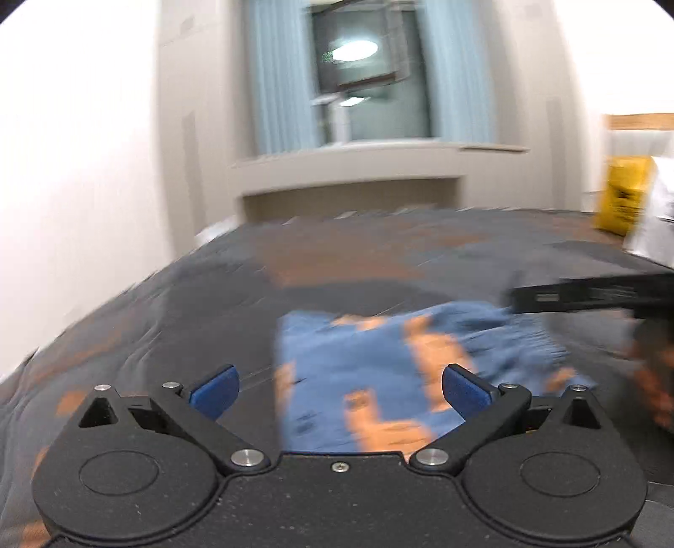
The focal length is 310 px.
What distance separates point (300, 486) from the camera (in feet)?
0.169

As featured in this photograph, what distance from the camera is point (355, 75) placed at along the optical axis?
2.137m

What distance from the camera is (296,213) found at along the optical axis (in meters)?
2.172

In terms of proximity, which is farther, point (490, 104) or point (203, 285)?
point (490, 104)

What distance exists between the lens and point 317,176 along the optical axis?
5.646 feet

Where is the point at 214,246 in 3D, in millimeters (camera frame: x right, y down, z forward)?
(-419, -144, 962)

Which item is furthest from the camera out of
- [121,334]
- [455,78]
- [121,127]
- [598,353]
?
[455,78]

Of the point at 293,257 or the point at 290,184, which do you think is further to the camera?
the point at 290,184

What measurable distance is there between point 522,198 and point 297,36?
1.972 meters

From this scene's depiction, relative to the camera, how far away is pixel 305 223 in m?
1.203

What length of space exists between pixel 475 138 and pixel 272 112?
149.1 cm

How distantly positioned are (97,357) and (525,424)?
439 mm

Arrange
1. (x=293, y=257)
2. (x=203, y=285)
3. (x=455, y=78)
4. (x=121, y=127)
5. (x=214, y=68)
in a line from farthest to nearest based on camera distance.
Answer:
1. (x=455, y=78)
2. (x=214, y=68)
3. (x=121, y=127)
4. (x=293, y=257)
5. (x=203, y=285)

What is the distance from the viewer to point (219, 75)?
4.892 ft

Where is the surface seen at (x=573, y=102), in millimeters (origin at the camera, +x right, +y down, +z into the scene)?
(1604, -1305, 1446)

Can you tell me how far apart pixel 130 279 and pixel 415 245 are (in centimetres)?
156.4

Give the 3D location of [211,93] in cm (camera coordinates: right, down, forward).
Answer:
(-80.3, -120.2, 153.2)

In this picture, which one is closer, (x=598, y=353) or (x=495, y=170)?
(x=598, y=353)

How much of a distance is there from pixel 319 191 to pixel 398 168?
62.9cm

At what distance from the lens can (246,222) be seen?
1.890m

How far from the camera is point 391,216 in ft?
3.813

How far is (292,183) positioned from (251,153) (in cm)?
56.7

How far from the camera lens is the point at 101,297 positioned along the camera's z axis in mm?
1256
